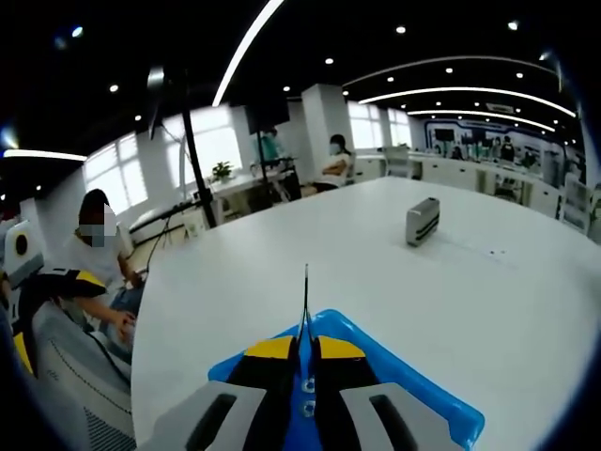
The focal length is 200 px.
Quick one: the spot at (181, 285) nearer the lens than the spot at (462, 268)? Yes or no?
no
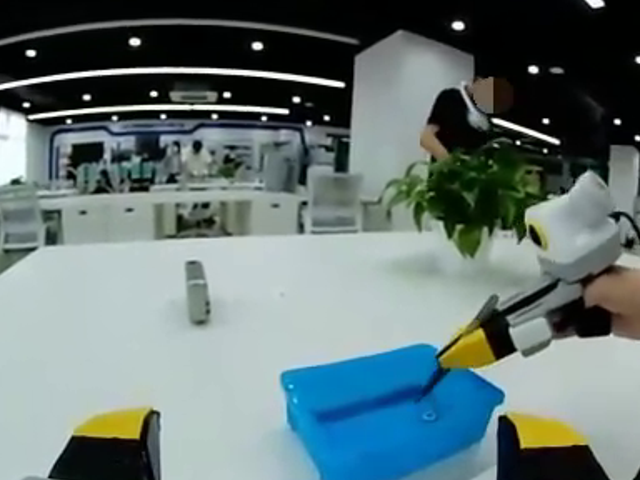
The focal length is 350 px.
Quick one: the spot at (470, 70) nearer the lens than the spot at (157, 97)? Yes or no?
yes
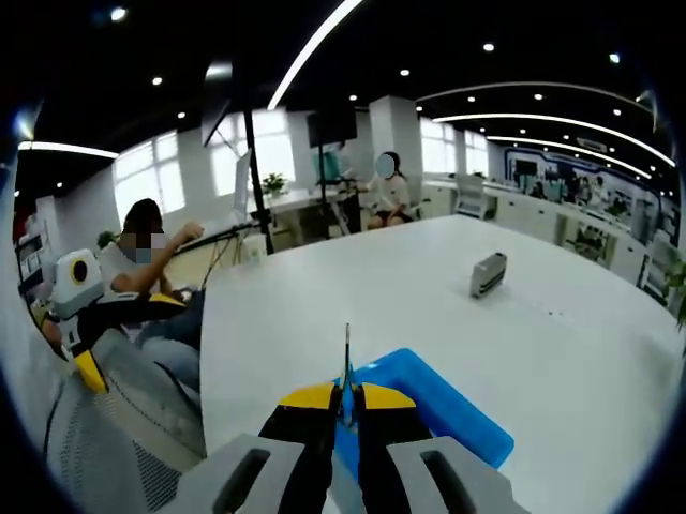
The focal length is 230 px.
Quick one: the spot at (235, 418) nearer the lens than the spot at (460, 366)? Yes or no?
yes
